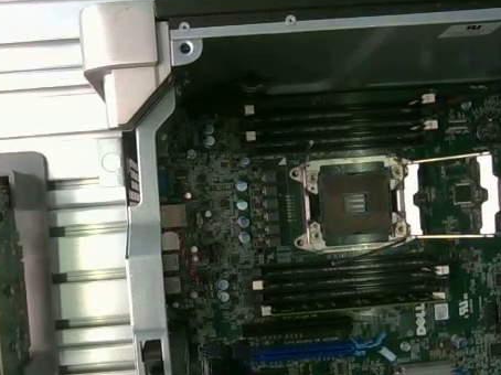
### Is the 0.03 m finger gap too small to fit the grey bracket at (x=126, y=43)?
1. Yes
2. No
1. Yes

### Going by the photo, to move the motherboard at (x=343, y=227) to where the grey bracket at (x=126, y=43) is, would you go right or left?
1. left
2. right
1. left

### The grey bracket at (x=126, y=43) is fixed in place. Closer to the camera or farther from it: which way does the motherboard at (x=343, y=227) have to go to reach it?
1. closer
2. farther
1. closer

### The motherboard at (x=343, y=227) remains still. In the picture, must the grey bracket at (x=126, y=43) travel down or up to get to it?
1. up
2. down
2. down

